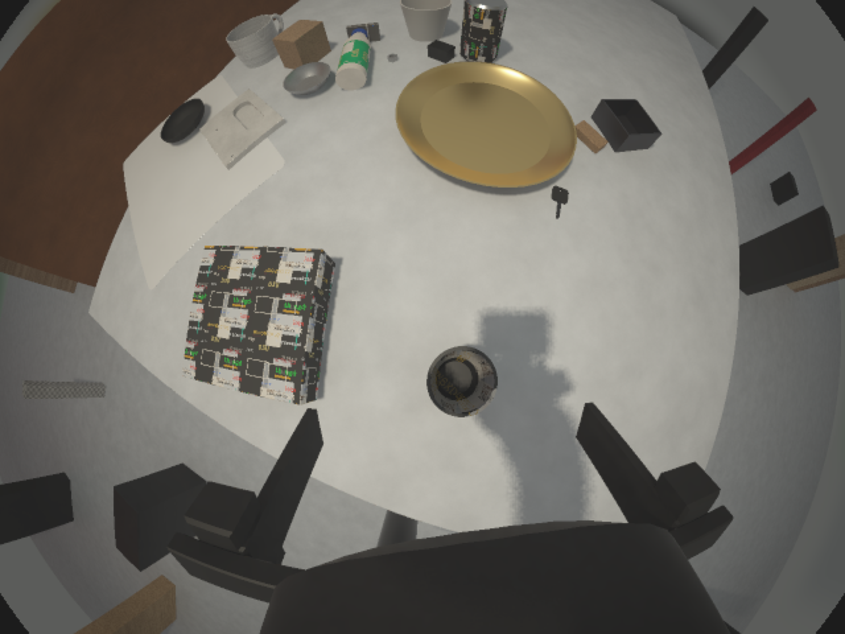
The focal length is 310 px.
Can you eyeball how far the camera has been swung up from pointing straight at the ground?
8°
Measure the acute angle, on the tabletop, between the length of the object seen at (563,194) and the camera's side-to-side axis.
74°
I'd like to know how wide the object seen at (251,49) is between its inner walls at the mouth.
9.3 centimeters
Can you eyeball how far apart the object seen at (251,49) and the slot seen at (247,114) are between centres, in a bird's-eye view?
21.0 centimeters
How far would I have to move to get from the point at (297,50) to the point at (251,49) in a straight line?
12.4 centimeters
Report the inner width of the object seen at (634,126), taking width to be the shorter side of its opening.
7.1 centimeters
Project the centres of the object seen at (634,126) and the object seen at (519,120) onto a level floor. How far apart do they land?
24.0 centimeters
